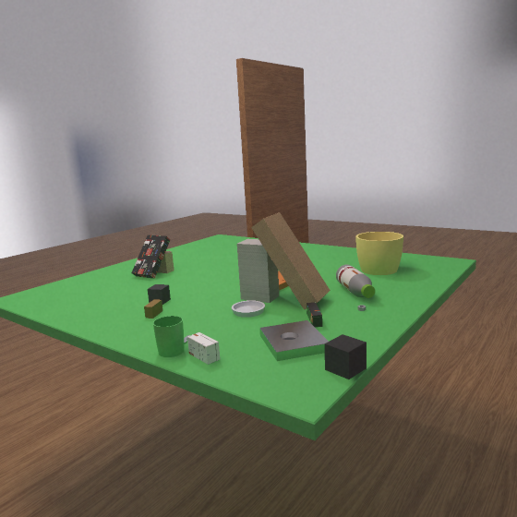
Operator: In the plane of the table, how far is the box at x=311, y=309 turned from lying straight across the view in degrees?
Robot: 87
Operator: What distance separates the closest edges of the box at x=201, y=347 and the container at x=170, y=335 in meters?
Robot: 0.013
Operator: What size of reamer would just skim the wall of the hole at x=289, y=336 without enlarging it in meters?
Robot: 0.035
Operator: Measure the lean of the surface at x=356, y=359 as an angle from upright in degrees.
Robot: 0
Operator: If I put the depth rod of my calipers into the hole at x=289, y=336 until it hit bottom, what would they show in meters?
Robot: 0.011
